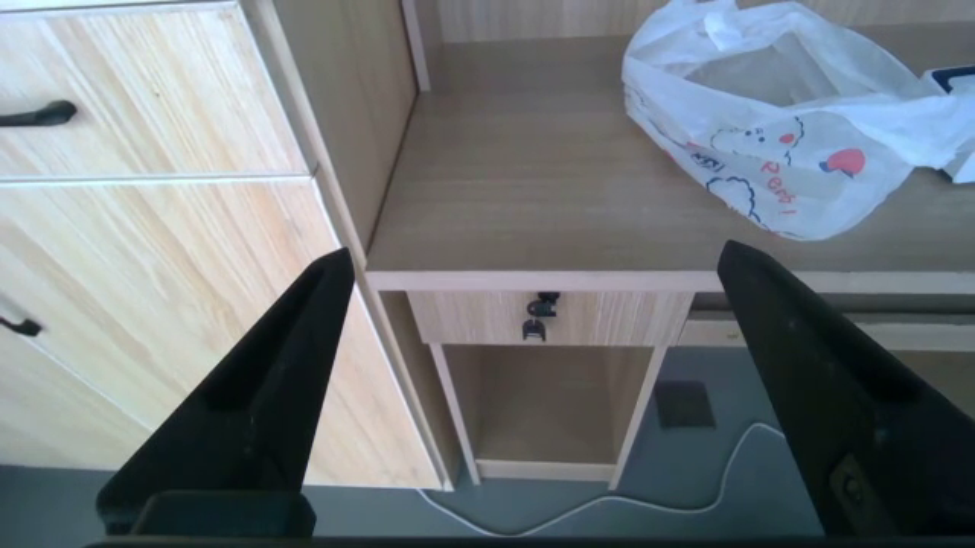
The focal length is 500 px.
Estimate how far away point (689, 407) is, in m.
1.06
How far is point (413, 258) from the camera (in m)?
0.47
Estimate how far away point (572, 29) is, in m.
0.69
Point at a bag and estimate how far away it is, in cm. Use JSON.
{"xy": [792, 113], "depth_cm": 38.6}
